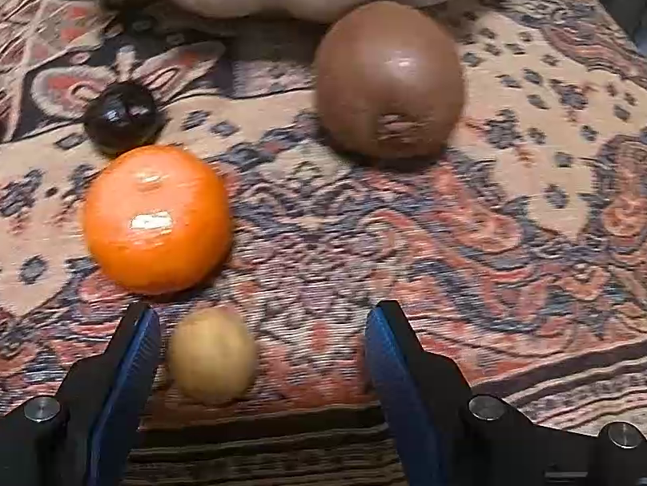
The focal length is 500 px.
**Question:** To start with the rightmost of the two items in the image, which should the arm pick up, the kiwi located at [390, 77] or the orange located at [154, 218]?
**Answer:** the kiwi

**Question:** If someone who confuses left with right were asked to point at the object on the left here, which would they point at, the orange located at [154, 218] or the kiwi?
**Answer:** the kiwi

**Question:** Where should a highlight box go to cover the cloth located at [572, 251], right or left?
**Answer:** right

